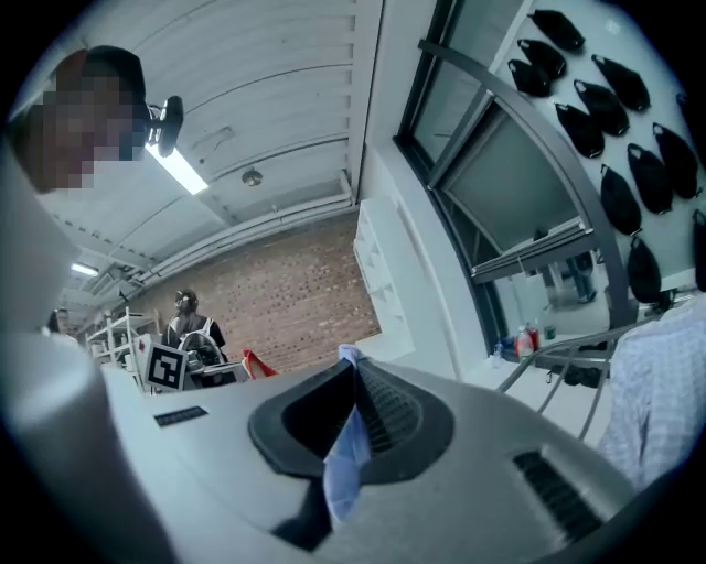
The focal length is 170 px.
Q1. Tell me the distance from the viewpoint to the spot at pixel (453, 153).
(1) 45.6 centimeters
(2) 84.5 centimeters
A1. (2)

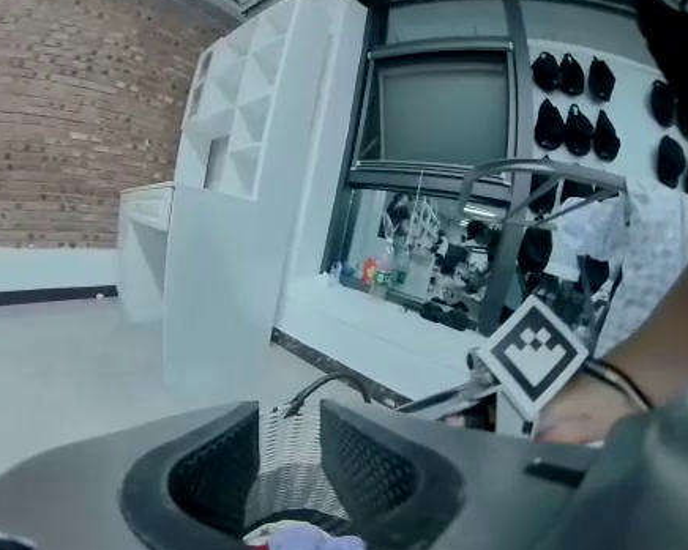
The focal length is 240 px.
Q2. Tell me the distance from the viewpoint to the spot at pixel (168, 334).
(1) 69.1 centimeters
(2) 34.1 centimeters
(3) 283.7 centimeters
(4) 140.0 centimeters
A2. (1)

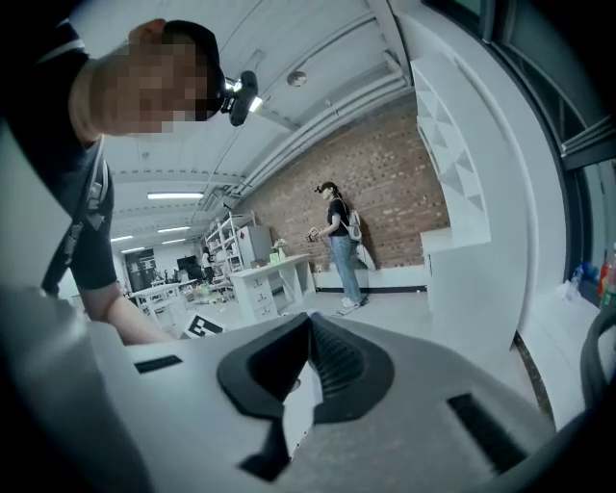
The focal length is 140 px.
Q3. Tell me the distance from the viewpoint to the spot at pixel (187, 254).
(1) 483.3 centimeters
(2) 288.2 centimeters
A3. (1)

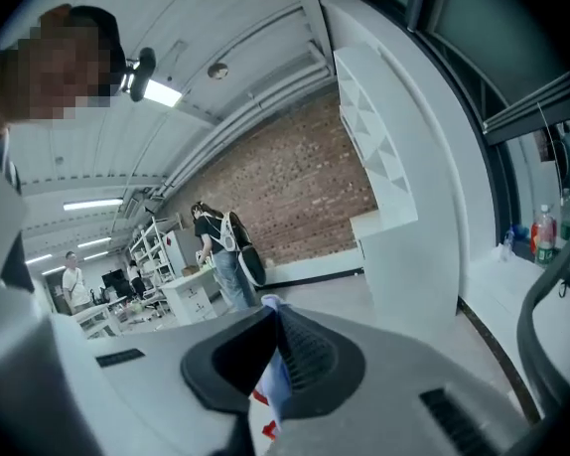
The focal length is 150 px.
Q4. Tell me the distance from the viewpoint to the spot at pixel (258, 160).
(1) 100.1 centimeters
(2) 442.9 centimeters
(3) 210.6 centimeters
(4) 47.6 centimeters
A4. (3)

